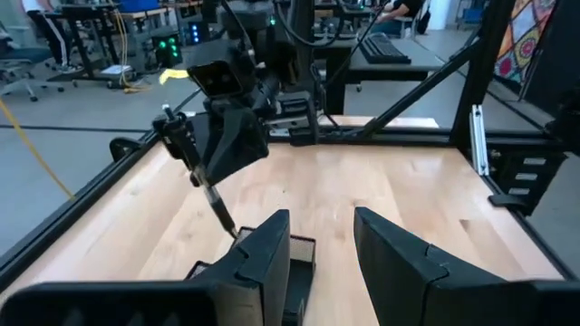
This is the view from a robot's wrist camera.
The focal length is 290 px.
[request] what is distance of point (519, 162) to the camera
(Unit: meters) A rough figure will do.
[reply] About 0.7 metres
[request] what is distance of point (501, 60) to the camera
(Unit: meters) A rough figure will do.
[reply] About 3.3 metres
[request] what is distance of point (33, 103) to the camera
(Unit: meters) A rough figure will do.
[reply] About 3.3 metres
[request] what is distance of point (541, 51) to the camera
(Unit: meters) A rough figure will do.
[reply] About 2.8 metres
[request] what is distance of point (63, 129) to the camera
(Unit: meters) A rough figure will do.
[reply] About 2.7 metres
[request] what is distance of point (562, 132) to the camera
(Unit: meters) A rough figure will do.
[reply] About 0.6 metres
